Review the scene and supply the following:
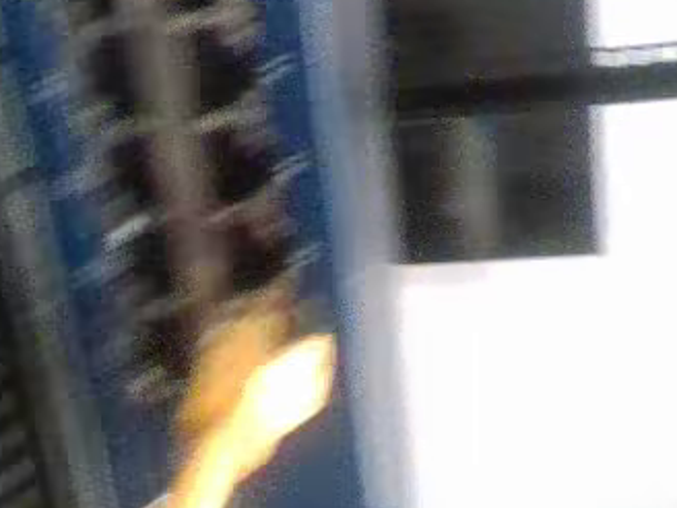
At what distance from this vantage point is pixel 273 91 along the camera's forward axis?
0.596 ft

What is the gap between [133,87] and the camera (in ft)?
0.597

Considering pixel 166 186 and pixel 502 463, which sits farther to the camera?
pixel 502 463

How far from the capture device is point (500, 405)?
401.7 centimetres

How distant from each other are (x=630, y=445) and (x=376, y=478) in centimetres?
399.4

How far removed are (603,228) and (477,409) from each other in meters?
0.704

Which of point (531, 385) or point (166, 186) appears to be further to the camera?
point (531, 385)

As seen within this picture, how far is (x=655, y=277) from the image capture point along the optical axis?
381.6cm

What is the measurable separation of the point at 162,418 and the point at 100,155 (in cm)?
4.5

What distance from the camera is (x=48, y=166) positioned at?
18.5 centimetres

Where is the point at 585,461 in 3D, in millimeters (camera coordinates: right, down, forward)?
(795, 670, 4087)

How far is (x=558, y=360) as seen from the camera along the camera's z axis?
3.940 meters

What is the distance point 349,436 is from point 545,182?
366.6cm

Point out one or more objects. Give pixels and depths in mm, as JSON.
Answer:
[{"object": "blue switch", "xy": [228, 217], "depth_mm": 190}]

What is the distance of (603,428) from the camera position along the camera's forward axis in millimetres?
4027

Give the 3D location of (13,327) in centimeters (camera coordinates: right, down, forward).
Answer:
(-4.9, 1.1, 18.7)

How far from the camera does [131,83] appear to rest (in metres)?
0.182

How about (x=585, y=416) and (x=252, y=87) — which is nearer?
(x=252, y=87)
